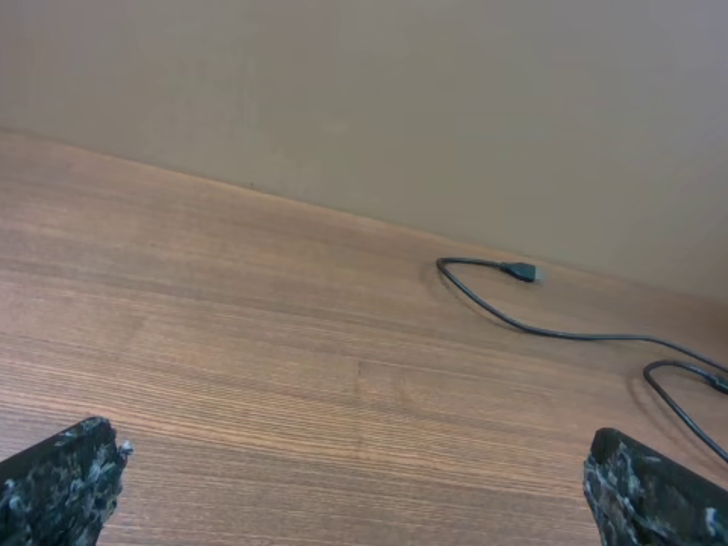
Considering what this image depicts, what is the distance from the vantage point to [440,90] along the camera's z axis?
565 millimetres

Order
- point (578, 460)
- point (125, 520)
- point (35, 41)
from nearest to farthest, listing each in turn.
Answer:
1. point (125, 520)
2. point (578, 460)
3. point (35, 41)

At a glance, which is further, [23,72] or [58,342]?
[23,72]

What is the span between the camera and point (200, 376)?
328 mm

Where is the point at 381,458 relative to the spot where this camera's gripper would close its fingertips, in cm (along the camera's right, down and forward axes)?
(1.3, 8.5, 21.8)

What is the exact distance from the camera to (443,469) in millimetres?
321

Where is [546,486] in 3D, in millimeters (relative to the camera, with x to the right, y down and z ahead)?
(124, 145, 334)

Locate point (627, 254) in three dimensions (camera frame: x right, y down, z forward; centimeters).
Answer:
(37.0, -2.7, 69.2)

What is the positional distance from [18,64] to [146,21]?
15.2 cm

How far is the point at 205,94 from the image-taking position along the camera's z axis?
0.56 metres

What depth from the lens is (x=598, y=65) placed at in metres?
0.56

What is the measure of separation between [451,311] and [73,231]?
0.36 metres

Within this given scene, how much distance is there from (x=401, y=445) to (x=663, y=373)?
1.117 feet

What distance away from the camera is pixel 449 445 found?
0.34 meters

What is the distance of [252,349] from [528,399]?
0.23 metres

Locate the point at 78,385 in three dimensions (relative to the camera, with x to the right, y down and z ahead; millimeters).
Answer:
(-173, 68, 293)

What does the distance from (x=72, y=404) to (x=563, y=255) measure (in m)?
0.61

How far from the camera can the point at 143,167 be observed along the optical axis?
57.1 cm

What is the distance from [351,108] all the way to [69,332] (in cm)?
38.3

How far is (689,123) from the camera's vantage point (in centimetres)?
60.0

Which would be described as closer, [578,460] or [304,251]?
[578,460]

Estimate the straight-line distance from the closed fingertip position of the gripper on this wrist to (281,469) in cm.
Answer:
21.2

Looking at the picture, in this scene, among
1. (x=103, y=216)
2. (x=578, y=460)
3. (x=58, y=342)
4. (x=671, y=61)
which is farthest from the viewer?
(x=671, y=61)

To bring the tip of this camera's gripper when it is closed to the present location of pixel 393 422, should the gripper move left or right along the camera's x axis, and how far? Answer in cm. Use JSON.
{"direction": "right", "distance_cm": 2.3}

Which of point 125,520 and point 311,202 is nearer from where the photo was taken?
point 125,520

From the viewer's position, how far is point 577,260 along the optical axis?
69.2 cm

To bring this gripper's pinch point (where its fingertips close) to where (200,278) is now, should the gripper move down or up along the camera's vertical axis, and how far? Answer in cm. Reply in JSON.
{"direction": "up", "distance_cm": 2.9}
